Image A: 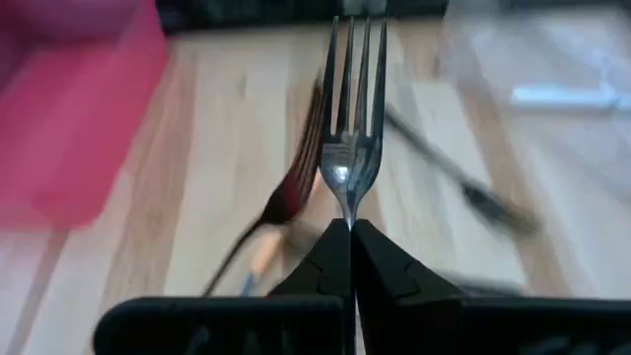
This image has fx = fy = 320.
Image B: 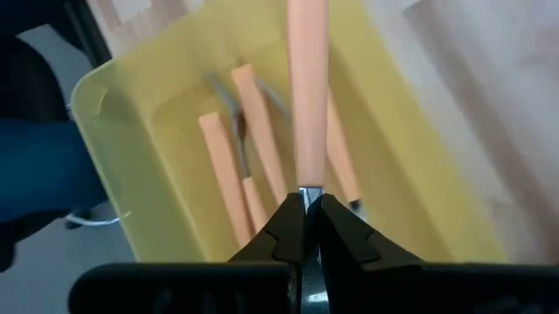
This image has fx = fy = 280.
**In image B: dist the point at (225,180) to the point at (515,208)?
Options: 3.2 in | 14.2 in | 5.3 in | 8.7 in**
8.7 in

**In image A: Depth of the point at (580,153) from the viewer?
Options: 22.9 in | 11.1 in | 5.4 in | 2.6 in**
11.1 in

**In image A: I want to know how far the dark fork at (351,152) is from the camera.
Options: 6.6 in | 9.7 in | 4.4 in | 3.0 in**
4.4 in

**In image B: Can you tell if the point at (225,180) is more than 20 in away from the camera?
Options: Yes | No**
No

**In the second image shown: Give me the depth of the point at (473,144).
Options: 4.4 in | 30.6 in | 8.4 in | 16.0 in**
8.4 in

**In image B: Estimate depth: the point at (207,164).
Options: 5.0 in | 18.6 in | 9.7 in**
9.7 in

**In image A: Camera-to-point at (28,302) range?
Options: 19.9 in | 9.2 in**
9.2 in

